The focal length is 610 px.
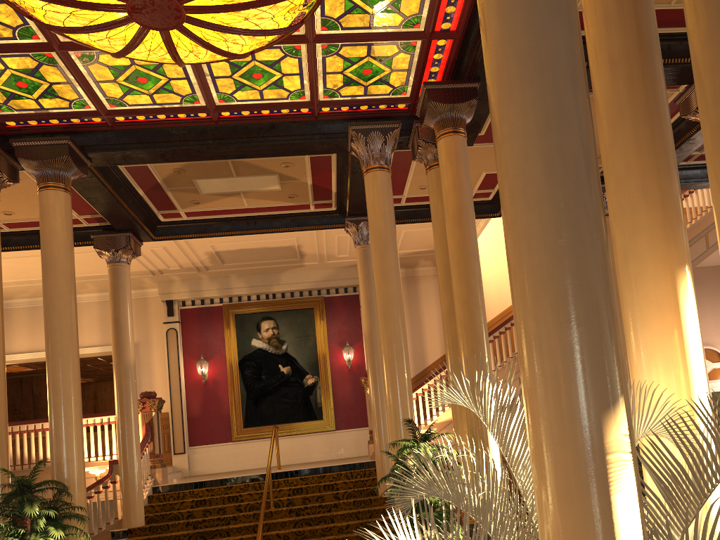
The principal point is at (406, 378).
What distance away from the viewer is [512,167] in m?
2.08

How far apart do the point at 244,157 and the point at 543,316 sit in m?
7.32

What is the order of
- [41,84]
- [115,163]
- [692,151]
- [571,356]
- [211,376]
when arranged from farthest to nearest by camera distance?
[211,376]
[692,151]
[115,163]
[41,84]
[571,356]

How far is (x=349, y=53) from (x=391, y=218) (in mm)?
1920

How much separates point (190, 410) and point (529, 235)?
14.3 meters

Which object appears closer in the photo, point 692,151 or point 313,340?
point 692,151

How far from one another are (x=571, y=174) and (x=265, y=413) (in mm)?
13940

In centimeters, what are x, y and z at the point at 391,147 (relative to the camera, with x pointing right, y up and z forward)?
(-26, 298, 786)

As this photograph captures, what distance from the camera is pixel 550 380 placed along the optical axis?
1984 mm

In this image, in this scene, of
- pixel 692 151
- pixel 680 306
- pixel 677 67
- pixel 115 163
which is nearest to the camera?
pixel 680 306

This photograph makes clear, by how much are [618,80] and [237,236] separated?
410 inches

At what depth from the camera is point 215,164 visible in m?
8.98

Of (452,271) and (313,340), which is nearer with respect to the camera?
(452,271)

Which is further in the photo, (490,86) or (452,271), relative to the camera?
(452,271)

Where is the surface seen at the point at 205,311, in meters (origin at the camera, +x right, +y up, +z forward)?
(-5.11, 1.70, 15.35)

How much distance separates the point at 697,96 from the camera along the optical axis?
2.37 m

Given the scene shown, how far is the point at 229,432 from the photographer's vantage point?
15.1 m

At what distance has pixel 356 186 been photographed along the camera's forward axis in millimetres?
9595

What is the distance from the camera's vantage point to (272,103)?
7523 millimetres

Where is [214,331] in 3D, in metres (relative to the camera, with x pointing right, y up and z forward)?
(-4.86, 1.19, 15.33)

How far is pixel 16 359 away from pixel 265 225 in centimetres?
820

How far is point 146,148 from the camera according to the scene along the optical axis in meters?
7.74

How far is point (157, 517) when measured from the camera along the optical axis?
1029 centimetres
